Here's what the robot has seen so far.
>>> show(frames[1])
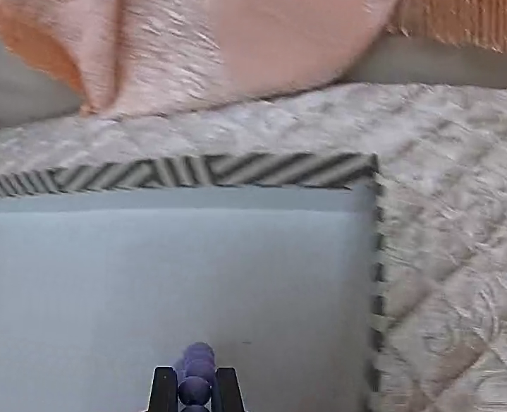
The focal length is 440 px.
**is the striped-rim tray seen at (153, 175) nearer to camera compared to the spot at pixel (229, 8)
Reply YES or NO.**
YES

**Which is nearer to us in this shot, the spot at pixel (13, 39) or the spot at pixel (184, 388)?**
spot at pixel (184, 388)

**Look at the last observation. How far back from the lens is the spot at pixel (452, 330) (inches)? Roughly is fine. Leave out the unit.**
6

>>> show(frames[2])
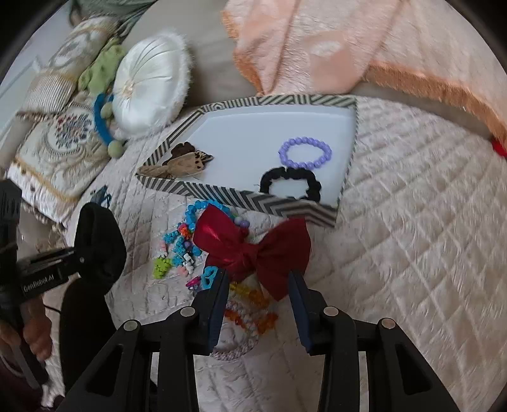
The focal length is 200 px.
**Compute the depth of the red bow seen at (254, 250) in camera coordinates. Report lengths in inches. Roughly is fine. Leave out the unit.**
6

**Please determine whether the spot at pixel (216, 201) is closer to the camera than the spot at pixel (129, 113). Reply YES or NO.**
YES

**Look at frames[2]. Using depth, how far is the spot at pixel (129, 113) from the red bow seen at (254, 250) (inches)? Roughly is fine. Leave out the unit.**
24

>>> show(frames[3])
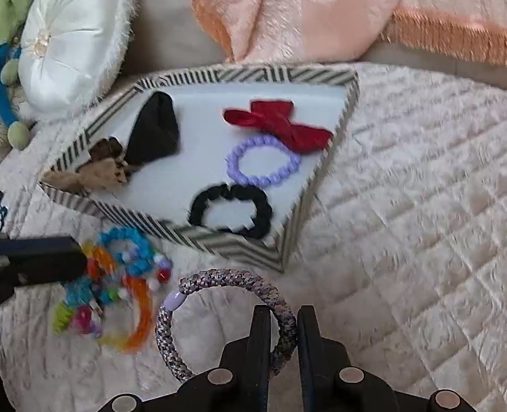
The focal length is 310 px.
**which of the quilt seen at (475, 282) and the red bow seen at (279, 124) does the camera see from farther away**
red bow

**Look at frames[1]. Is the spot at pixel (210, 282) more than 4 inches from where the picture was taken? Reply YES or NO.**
YES

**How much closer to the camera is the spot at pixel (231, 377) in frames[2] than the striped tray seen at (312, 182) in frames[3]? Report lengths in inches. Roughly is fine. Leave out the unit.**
3

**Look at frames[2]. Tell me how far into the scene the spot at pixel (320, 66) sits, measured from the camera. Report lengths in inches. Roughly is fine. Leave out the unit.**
11

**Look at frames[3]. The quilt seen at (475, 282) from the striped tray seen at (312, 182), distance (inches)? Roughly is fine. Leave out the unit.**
5

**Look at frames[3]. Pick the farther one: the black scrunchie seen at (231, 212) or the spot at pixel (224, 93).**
spot at pixel (224, 93)

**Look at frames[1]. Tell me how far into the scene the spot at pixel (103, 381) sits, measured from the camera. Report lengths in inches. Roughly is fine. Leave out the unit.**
7

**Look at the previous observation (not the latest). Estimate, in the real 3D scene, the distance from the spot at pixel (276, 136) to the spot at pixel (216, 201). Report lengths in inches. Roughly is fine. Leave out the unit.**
6

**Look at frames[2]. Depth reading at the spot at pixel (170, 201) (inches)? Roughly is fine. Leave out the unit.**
11

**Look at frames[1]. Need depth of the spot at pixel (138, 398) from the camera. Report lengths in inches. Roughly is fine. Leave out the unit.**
6

